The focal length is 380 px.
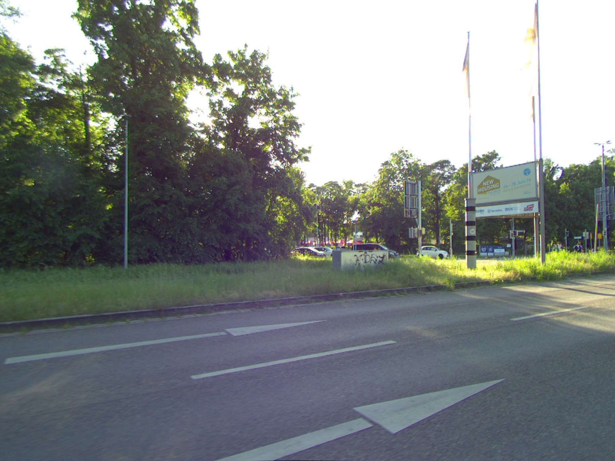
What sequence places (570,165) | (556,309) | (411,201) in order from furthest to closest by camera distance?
(570,165) → (411,201) → (556,309)

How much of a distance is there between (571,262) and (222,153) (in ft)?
69.1

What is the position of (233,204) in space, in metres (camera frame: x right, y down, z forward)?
(-5.13, -1.75, 26.00)

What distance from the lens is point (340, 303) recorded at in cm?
863

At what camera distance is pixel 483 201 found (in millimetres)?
17943

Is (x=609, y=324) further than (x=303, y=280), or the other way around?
(x=303, y=280)

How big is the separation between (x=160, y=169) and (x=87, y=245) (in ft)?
24.7

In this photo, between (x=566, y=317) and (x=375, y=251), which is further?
(x=375, y=251)

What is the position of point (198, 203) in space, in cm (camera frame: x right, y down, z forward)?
(-716, -170, 2465)

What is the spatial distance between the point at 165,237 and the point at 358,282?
17.1m

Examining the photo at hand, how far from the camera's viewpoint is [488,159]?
71586 millimetres

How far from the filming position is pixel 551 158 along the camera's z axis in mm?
77463

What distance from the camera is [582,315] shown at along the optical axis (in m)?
7.54

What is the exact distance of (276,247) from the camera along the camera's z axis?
2961 centimetres

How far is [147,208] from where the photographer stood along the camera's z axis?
72.2 ft

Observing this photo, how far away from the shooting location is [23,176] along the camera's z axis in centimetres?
2023

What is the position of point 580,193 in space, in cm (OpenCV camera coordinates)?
(4845, -632, 6782)

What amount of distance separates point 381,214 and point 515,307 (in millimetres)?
55866

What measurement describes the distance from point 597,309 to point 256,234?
72.2 feet

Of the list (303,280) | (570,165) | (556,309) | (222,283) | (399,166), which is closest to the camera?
(556,309)

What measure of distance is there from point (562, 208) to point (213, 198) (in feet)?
210

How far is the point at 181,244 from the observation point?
2406cm

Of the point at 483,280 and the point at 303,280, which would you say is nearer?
the point at 303,280
